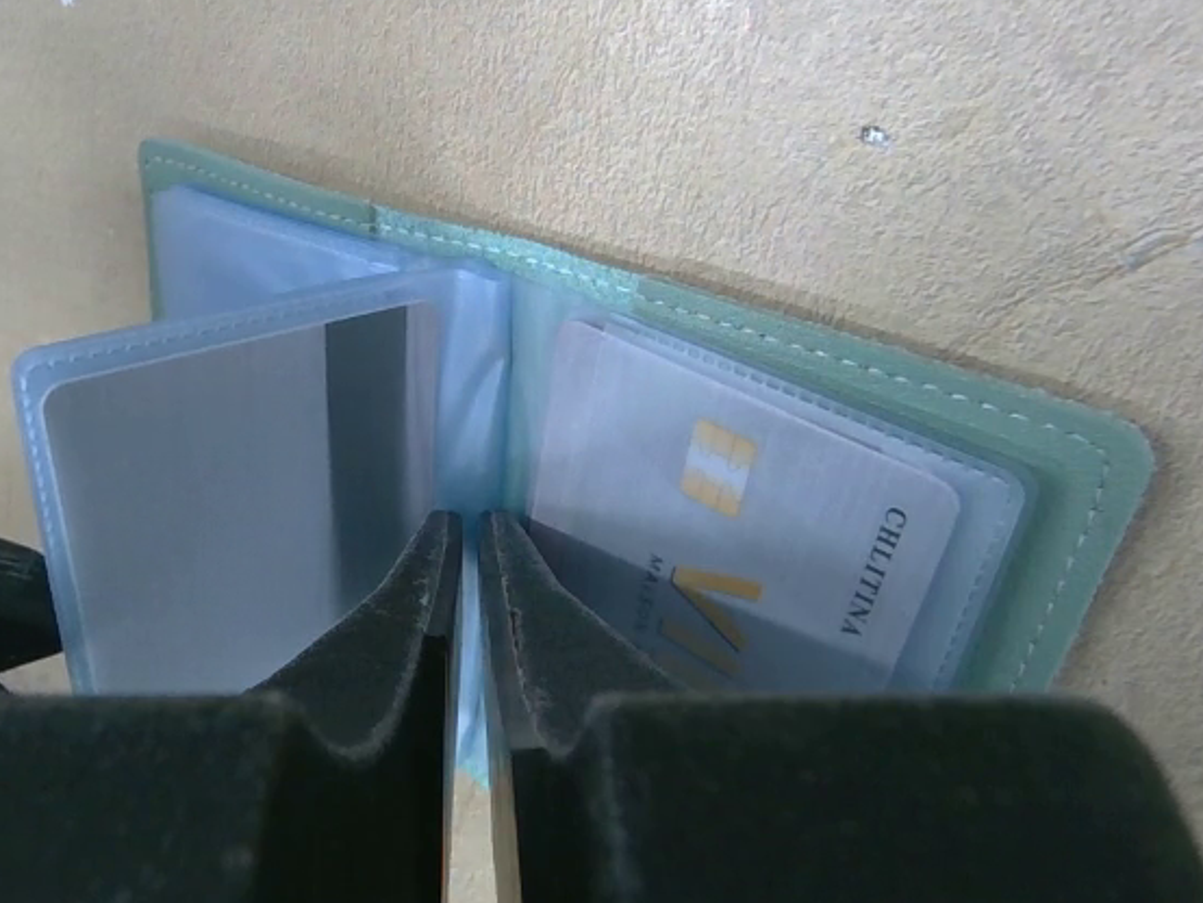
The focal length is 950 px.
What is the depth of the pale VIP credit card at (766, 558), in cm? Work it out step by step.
True size: about 5.2 cm
Edges: (539, 457), (910, 623)
Apparent size = sqrt((910 - 539)^2 + (623 - 457)^2) = 406 px
Distance = focal length * true size / apparent size = 950 * 5.2 / 406 = 12.2 cm
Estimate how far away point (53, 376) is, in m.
0.10
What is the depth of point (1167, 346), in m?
0.09
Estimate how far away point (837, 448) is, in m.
0.10
